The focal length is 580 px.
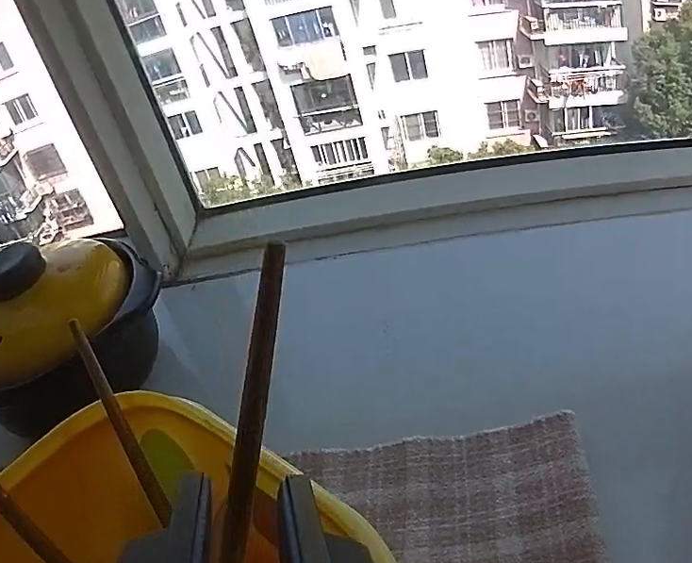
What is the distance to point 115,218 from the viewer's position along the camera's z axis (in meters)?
0.53

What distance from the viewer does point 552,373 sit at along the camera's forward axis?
0.34 m

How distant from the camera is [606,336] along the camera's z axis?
0.36m

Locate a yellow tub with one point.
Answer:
[3,530]

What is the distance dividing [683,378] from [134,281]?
0.36m

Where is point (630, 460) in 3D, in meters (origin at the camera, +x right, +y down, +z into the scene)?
(0.162, 0.093, 0.285)

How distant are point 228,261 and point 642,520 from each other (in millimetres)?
385

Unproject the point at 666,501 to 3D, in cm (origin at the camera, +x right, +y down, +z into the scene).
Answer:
(17.7, 10.9, 26.0)

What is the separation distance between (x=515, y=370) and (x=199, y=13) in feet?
1.14

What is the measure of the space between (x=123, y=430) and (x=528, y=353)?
262 millimetres

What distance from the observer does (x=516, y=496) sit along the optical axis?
0.28m

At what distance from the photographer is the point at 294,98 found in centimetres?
46.5

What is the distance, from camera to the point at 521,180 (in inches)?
18.99

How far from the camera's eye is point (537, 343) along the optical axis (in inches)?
14.42

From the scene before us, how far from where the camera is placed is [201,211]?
1.720ft

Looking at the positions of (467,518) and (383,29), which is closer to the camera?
(467,518)

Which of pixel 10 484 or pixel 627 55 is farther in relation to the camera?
pixel 627 55

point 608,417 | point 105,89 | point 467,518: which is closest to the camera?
point 467,518
